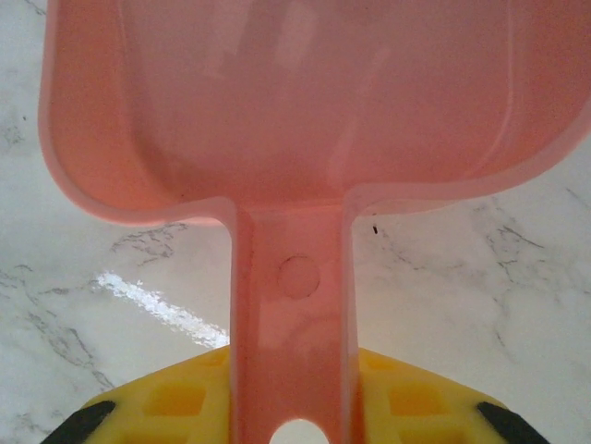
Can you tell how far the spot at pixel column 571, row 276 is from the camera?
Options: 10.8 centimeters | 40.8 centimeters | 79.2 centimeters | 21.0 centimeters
10.8 centimeters
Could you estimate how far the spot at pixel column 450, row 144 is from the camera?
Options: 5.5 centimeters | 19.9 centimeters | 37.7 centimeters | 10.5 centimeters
10.5 centimeters
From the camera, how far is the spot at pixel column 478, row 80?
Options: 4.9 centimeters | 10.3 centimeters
10.3 centimeters
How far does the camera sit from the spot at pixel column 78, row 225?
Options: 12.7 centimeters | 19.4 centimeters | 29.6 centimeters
12.7 centimeters
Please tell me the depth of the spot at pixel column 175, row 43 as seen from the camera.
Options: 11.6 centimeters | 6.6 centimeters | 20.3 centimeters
11.6 centimeters
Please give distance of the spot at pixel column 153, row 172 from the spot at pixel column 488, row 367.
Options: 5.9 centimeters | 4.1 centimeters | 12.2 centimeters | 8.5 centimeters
12.2 centimeters
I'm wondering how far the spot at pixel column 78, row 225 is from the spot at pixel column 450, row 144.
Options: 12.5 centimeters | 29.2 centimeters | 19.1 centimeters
12.5 centimeters
